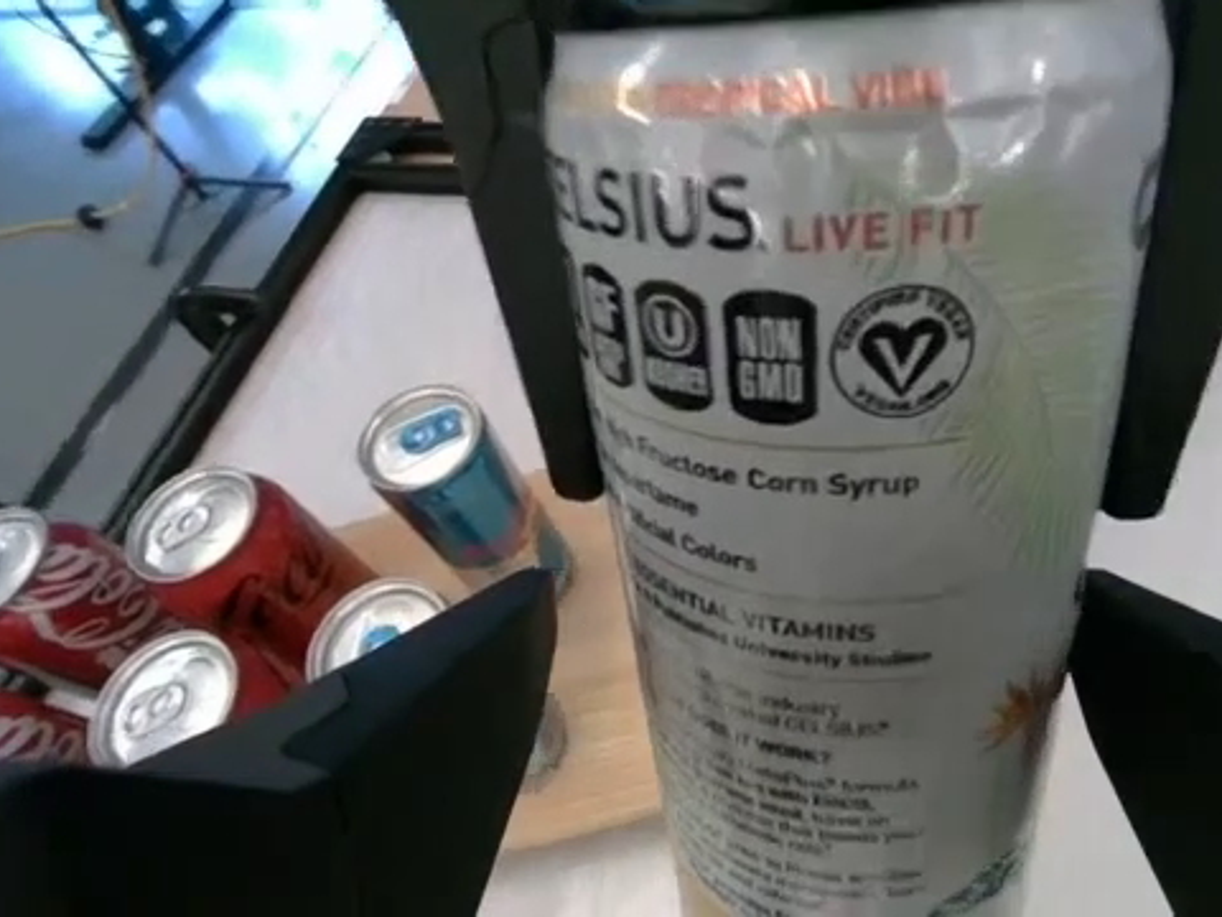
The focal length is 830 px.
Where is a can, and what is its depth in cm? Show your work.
Pixel: (39, 602)
Edge pixels: (23, 671), (72, 526)
Apparent size = sqrt((72 - 23)**2 + (671 - 526)**2) = 153 px
Real size ~ 6.2 cm
Depth = focal length * real size / apparent size = 830 * 6.2 / 153 = 33.6 cm
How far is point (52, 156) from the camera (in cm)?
242.6
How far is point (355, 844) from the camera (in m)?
0.06
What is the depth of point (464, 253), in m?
0.65
